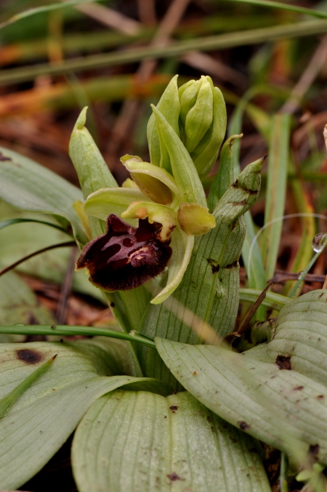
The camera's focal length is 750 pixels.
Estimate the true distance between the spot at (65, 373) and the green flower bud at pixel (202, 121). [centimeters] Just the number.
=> 3.9
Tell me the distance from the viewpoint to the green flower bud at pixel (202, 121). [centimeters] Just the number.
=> 10.1
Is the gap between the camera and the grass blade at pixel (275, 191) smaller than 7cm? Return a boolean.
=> False
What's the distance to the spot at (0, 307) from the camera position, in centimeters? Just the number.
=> 12.8
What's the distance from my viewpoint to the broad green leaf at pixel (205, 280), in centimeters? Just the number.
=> 10.2
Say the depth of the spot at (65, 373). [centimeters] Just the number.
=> 10.2
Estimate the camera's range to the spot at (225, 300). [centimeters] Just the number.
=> 10.4
